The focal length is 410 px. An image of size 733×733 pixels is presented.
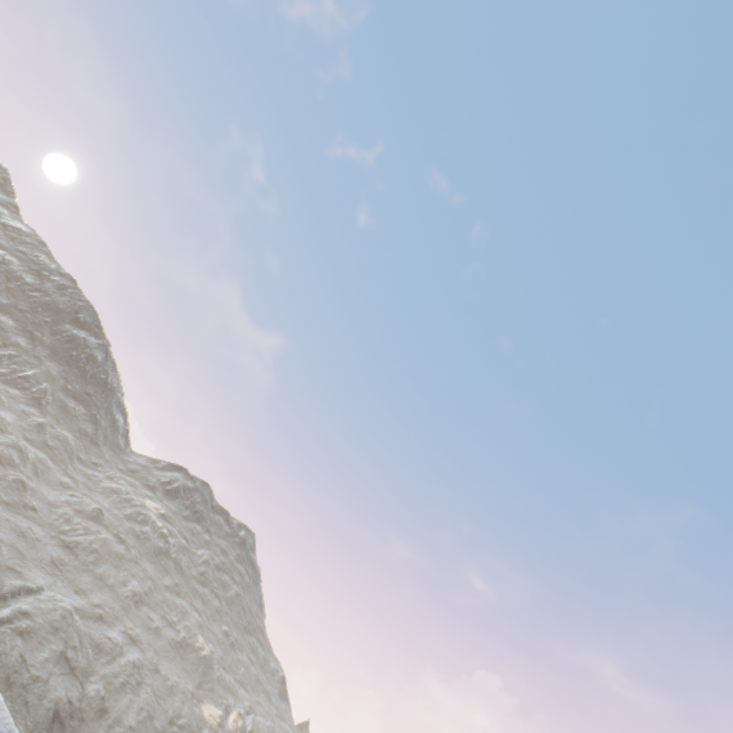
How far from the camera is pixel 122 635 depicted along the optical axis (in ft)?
130

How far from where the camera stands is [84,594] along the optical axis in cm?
3962

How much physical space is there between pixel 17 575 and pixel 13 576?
0.69 meters

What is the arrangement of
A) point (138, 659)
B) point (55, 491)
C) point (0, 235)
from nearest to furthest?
point (138, 659) < point (55, 491) < point (0, 235)

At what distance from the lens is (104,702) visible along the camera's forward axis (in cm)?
2939

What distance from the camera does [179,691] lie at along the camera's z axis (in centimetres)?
4157

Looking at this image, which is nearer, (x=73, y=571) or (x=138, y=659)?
(x=138, y=659)

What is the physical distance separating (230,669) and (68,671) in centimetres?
4166

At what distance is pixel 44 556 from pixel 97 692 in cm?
1537

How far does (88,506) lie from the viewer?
2166 inches

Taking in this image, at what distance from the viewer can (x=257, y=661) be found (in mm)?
77190

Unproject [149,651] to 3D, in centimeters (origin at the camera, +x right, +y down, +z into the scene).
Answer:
(-2303, 3038, 4216)

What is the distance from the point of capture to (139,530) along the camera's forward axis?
6479 cm

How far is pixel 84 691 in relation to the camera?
29.0m

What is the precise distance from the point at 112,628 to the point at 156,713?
937cm

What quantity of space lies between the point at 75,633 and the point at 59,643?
2.70m

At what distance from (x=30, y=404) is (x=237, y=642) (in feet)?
175

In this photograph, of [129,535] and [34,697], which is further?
[129,535]

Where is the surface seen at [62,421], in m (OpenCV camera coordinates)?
(-51.19, 9.51, 68.67)

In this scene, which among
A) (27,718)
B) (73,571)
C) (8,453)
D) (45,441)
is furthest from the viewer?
(45,441)

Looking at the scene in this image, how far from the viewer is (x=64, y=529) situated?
46.2 meters

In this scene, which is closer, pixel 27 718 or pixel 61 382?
pixel 27 718

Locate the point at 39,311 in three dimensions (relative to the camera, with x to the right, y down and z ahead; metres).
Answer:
(-59.96, -9.61, 75.72)
